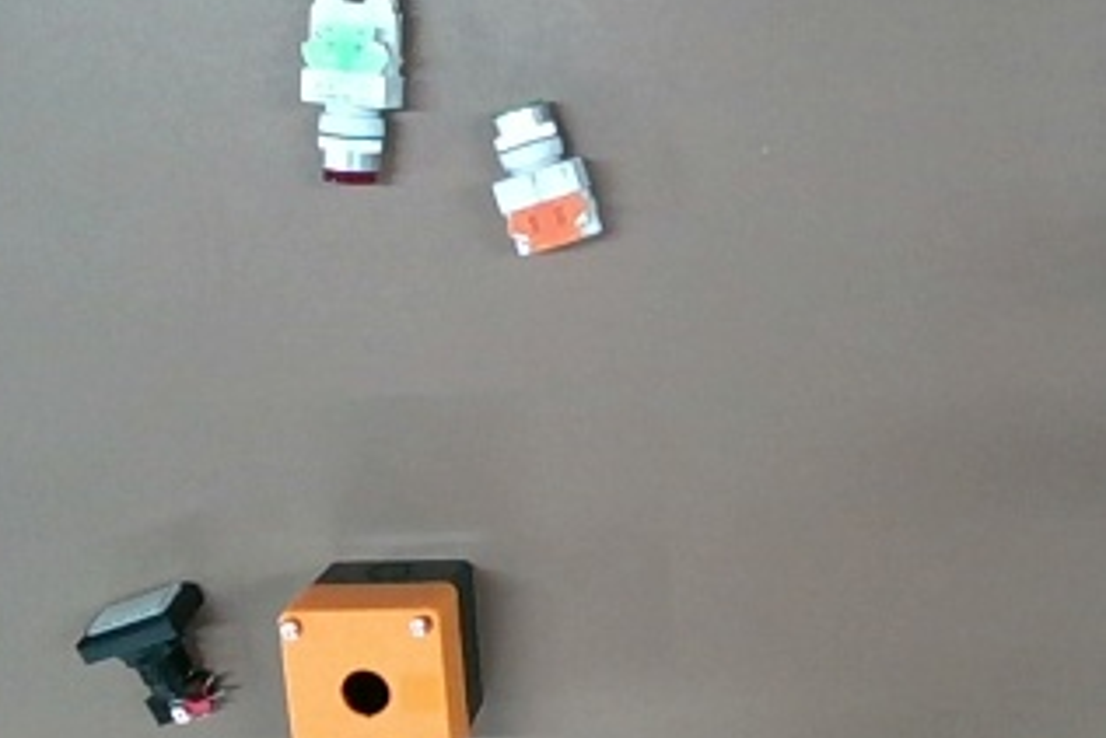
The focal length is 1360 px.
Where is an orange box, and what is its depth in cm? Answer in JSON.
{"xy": [376, 645], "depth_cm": 58.9}
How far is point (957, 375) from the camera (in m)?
0.62
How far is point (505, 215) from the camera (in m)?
0.61
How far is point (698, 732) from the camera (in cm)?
65.8
